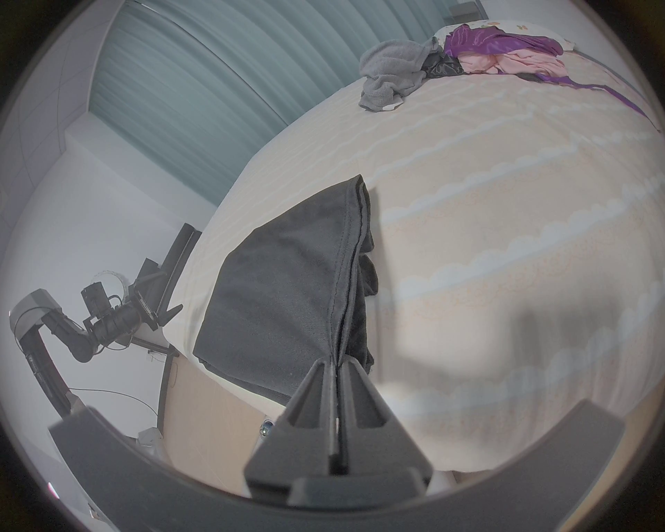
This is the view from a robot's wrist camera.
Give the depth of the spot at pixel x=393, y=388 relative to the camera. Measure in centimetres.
About 9.8 cm
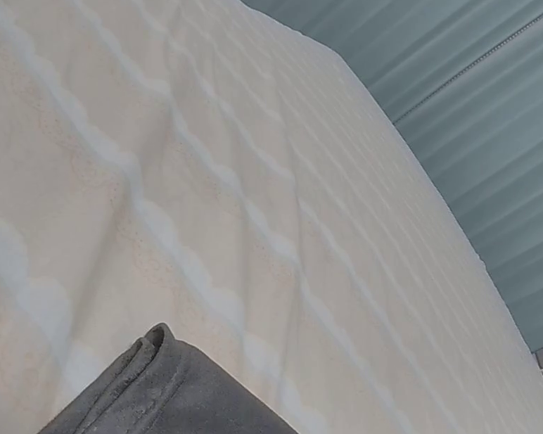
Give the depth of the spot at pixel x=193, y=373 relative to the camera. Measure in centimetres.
About 12.6 cm
